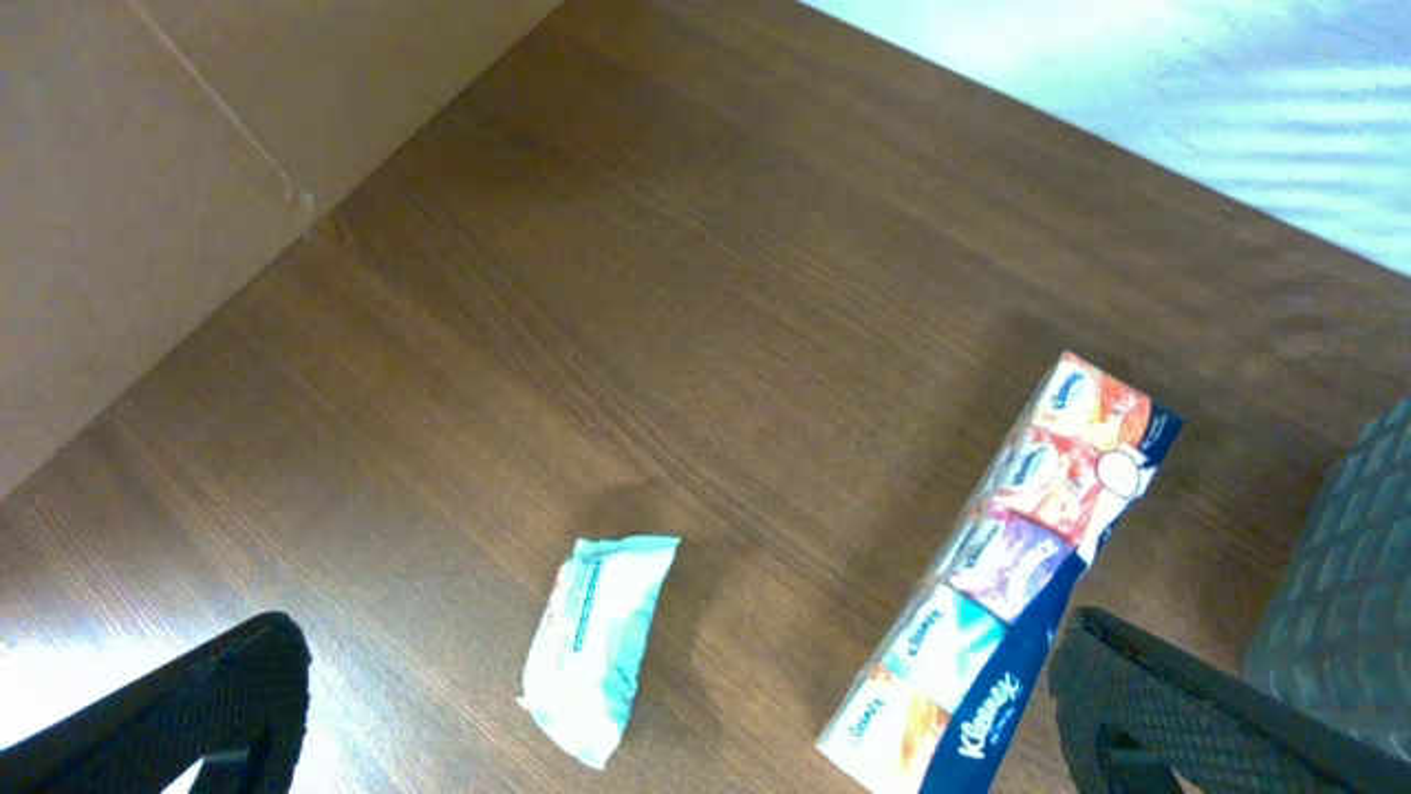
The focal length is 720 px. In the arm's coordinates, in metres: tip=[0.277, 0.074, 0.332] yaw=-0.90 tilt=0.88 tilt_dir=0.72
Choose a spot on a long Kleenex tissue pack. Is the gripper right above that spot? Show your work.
Long Kleenex tissue pack: at (918, 731)
Spot straight below the gripper: (741, 707)
Gap right in the picture ≈ 0.087 m
Gap up in the picture ≈ -0.011 m
Picture right, in the arm's axes = (cos(yaw), sin(yaw)) = (cos(-0.90), sin(-0.90)) = (0.622, -0.783)
Picture up, in the arm's axes = (-sin(yaw), cos(yaw)) = (0.783, 0.622)
Move = gap right × picture right + gap up × picture up = 0.087 × (0.622, -0.783) + (-0.011) × (0.783, 0.622) = (0.046, -0.075) m
Target = tip + move = (0.277, 0.074) + (0.046, -0.075) = (0.323, -0.001) m
Length of the move = √(0.046² + (-0.075)²) = 0.088 m
Lined up (within 0.02 m)? 0.088 ≥ 0.02, so no
